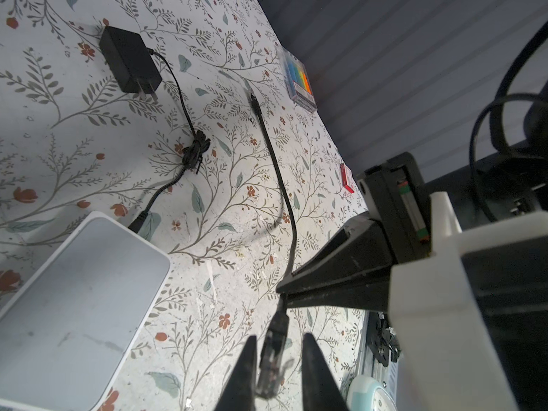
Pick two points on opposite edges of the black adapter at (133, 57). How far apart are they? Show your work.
Physical size: about 4.1 cm
Opposite edges: (110, 69), (148, 50)
Apparent size = sqrt((148 - 110)^2 + (69 - 50)^2) = 42 px
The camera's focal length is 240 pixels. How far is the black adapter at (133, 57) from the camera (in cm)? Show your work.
Distance = focal length * physical size / apparent size = 240 * 4.1 / 42 = 23.4 cm
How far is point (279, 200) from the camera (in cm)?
38.2
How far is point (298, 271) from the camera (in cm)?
16.6
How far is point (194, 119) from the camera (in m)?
0.303
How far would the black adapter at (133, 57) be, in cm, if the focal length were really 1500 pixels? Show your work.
Distance = focal length * physical size / apparent size = 1500 * 4.1 / 42 = 146.4 cm
